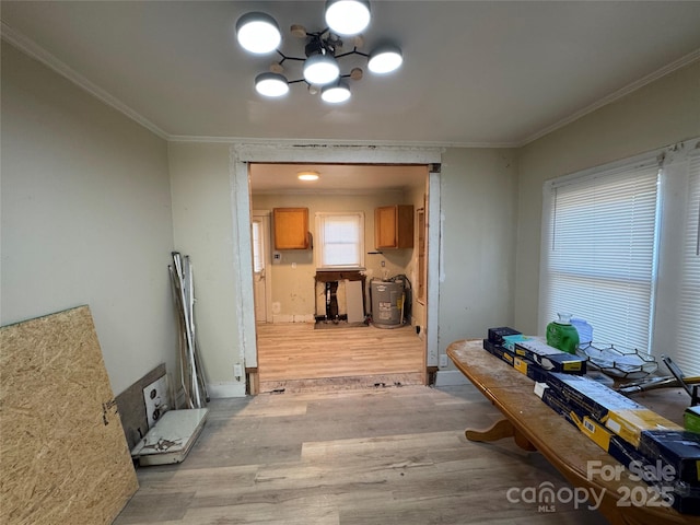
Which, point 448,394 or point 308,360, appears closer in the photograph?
point 448,394

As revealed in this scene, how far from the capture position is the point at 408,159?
8.28 ft

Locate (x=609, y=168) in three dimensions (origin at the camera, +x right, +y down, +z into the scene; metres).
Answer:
(1.69, -0.61, 1.76)

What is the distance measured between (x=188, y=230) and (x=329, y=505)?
7.54ft

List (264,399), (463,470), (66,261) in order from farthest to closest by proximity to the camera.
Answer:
(264,399)
(463,470)
(66,261)

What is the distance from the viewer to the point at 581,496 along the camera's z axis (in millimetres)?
1561

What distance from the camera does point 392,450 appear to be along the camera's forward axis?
188 centimetres

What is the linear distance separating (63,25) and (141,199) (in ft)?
3.57

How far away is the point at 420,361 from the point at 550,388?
7.34 feet

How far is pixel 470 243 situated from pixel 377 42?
1.96m

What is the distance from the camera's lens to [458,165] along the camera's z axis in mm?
2584

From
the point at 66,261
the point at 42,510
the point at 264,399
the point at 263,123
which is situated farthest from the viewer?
the point at 264,399

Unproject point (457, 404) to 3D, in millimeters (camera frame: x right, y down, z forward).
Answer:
(966, 1270, 2426)

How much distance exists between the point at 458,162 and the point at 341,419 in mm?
2528

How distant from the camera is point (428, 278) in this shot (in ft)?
8.73

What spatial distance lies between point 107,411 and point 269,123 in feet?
6.89

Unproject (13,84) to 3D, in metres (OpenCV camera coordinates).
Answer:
(-1.47, -0.78, 1.18)

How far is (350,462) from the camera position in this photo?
1.78 meters

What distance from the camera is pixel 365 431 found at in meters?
2.08

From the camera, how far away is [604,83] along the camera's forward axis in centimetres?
158

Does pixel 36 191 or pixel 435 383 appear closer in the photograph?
pixel 36 191

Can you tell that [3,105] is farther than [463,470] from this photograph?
No

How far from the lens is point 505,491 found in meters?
1.57
